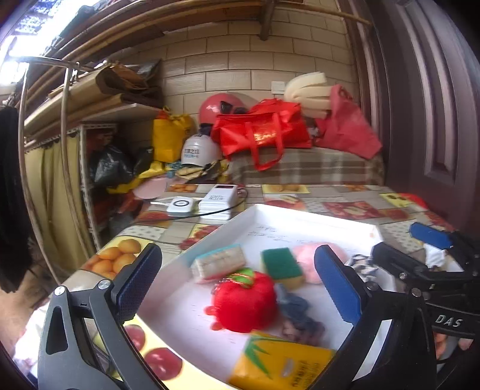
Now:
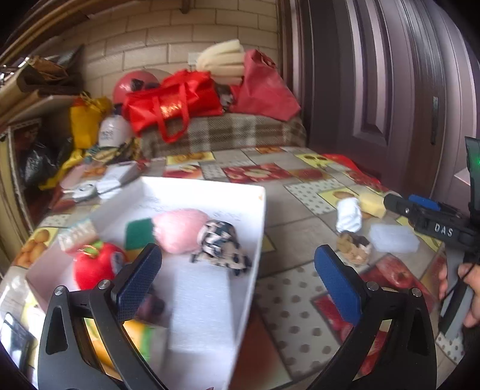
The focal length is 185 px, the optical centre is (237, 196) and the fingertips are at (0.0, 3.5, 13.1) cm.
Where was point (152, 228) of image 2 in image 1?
[295, 259]
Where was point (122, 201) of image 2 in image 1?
[238, 226]
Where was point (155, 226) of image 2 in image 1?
[298, 257]
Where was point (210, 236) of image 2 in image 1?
[365, 268]
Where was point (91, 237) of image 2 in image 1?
[239, 265]
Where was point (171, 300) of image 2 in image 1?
[329, 326]
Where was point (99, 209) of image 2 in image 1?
[218, 232]
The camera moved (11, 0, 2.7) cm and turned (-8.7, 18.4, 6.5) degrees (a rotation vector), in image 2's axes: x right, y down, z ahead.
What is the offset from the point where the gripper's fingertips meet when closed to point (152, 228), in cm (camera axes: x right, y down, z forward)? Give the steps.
Same point in image 1: (295, 259)
Lens distortion: too large to triangulate
Depth by eye ≈ 21.0 cm
Right of the camera ≈ -10.6 cm
Down from the camera ≈ 4.0 cm
Offset = (right, down, depth) - fingertips = (-10.6, 4.0, 21.0) - (0.0, 3.5, 13.1) = (-10.6, 0.5, 7.9) cm
If I closed now, would that point be between the fingertips? no
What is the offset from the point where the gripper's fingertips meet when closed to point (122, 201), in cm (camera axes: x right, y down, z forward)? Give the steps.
Same point in image 1: (238, 226)
Lens distortion: too large to triangulate
Depth by eye ≈ 28.8 cm
Right of the camera ≈ -20.7 cm
Down from the camera ≈ 0.9 cm
Offset = (right, down, depth) - fingertips = (-20.7, 0.9, 28.8) - (0.0, 3.5, 13.1) = (-20.7, -2.6, 15.7) cm
If I closed now, would that point be between the fingertips? no
